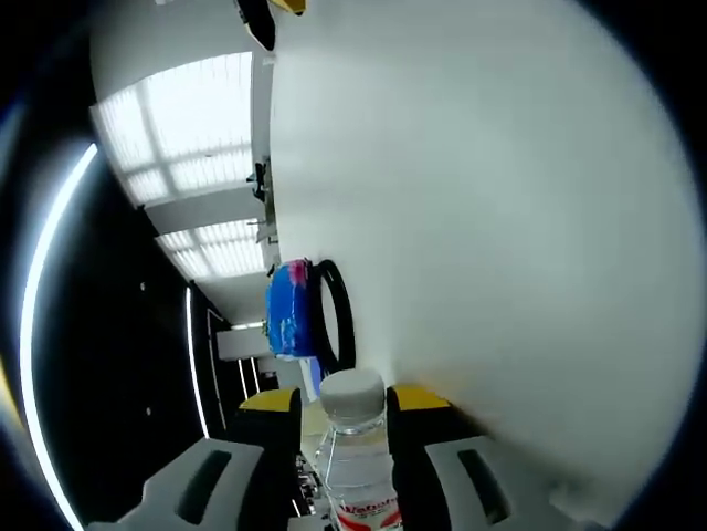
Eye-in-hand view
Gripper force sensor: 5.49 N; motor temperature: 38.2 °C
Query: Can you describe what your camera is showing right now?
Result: A gripper with yellow-tipped jaws is around a clear bottle with a white cap, beside a large white surface, with a blue item, a black ring-shaped object, bright windows and a dark ceiling with strip lights beyond, all seen turned sideways.
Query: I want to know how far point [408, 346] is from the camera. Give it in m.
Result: About 0.11 meters
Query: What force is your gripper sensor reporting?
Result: My gripper force sensor reads 5.49 N.
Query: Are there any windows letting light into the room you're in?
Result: Yes, there are.
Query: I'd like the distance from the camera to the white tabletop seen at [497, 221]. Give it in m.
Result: About 0.05 meters
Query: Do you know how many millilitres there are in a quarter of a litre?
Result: 250 millilitres
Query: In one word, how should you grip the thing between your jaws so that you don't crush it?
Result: Gently
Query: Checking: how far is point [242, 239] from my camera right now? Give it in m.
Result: About 3.55 meters
